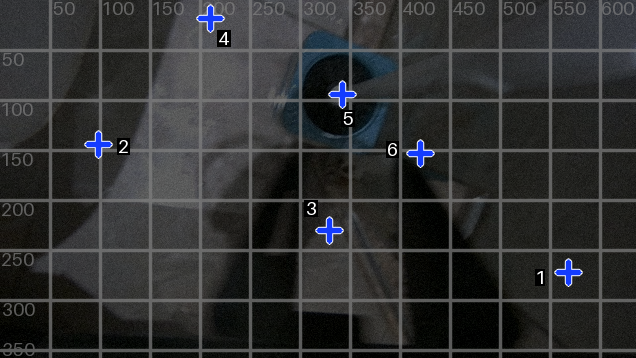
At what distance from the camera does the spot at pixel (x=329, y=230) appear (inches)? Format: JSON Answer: {"result_in": 21.0}
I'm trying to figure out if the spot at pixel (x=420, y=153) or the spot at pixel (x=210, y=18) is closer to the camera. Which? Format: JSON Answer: {"result": "spot at pixel (x=210, y=18)"}
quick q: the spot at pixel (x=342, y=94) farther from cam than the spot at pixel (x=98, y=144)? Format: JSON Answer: {"result": false}
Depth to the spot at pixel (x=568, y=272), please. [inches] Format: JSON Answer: {"result_in": 25.3}
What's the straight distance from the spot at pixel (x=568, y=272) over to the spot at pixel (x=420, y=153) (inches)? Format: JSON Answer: {"result_in": 16.9}
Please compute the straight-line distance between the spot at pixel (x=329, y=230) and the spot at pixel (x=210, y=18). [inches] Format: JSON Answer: {"result_in": 14.1}
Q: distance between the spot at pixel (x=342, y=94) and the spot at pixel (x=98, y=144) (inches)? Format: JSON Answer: {"result_in": 13.7}
